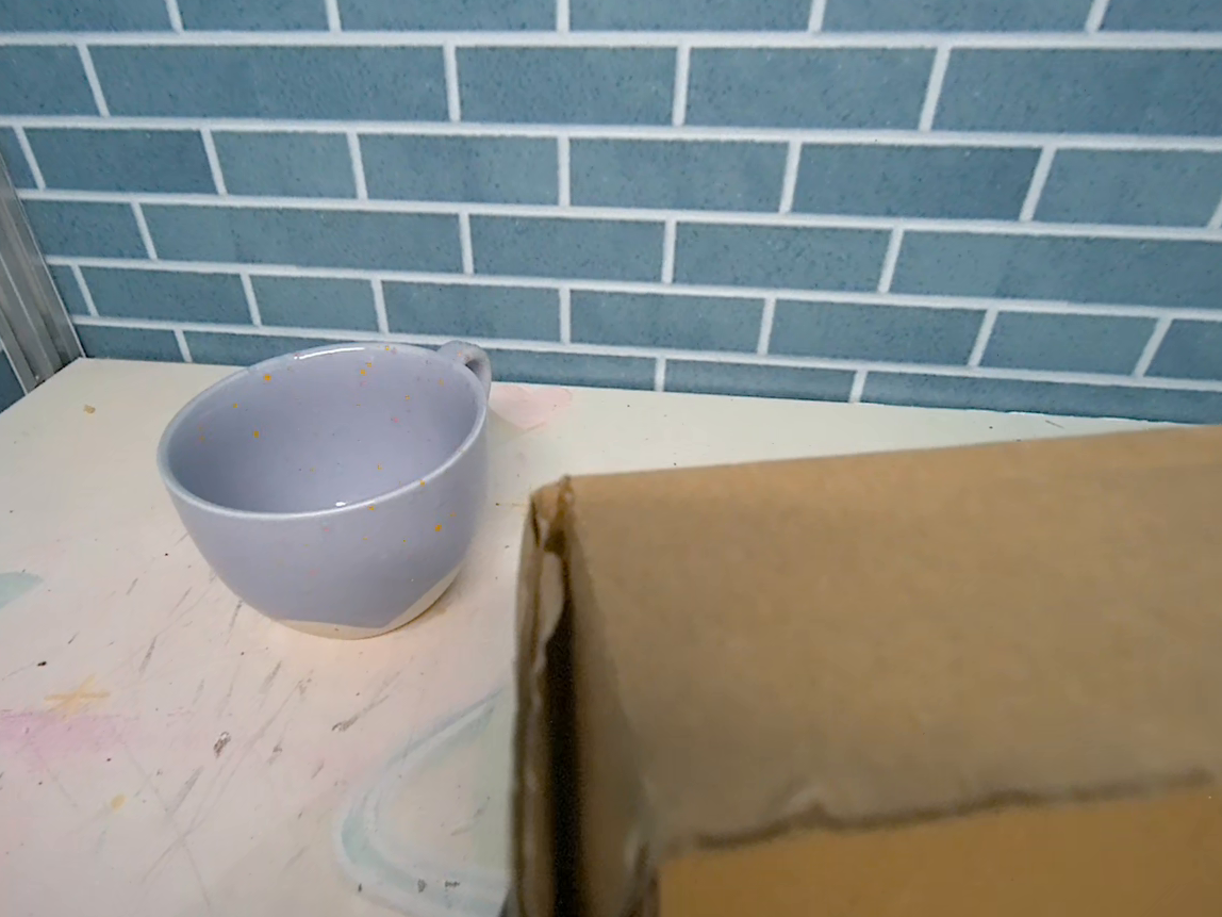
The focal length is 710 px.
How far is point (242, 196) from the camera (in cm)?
45.5
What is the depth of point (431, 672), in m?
0.280
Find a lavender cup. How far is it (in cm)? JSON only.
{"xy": [323, 462], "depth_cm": 33.7}
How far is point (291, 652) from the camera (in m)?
0.289
